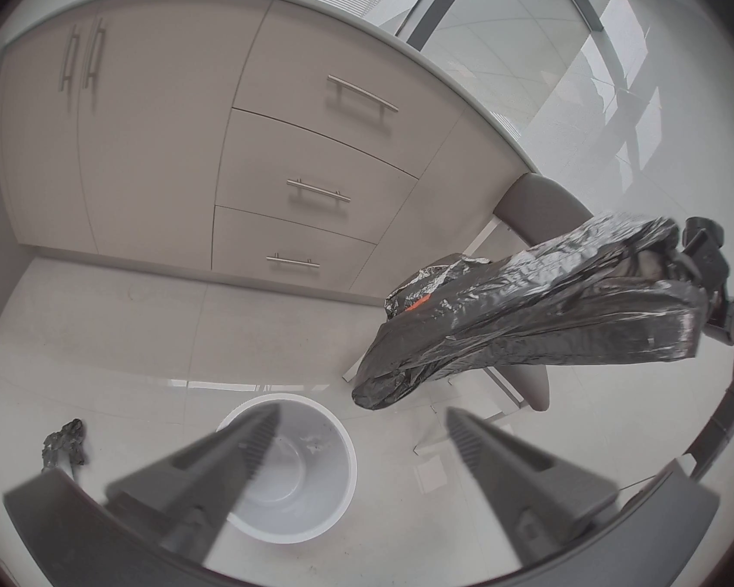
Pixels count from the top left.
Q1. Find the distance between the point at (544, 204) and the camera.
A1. It's about 0.515 m away.

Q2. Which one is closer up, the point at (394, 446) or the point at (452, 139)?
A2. It looks like the point at (452, 139) is nearer.

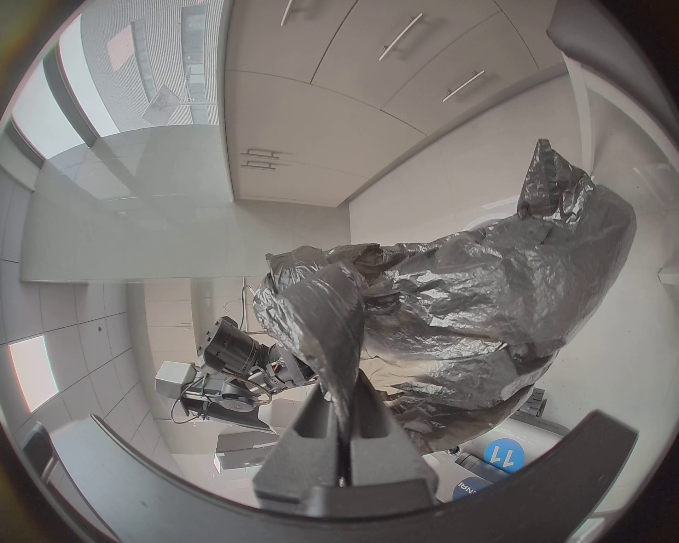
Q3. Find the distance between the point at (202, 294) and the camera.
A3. It's about 2.078 m away.

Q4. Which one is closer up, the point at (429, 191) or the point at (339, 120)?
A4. It looks like the point at (339, 120) is nearer.

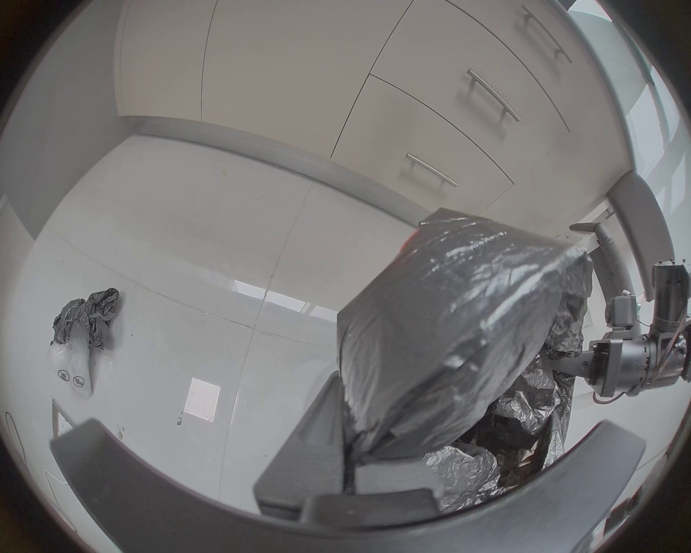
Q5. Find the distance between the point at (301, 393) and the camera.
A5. It's about 0.276 m away.

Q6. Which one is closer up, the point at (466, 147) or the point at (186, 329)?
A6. It looks like the point at (186, 329) is nearer.

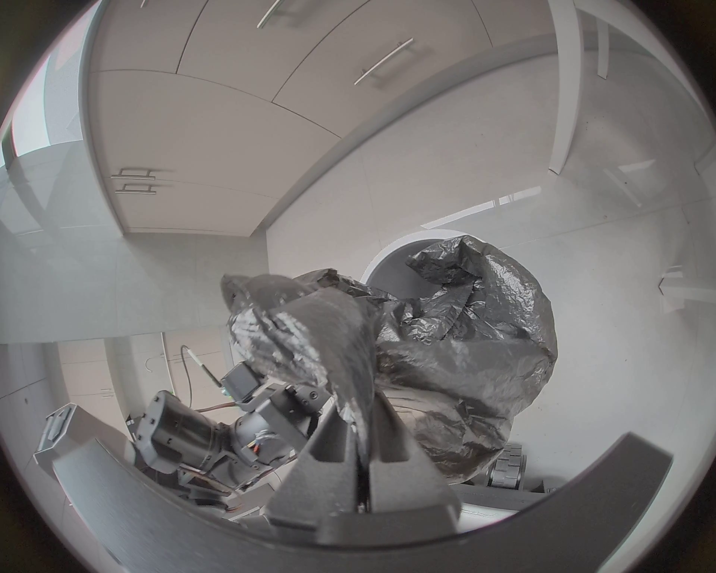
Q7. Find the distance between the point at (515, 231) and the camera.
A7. It's about 0.311 m away.

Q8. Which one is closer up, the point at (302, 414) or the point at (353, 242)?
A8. It looks like the point at (302, 414) is nearer.

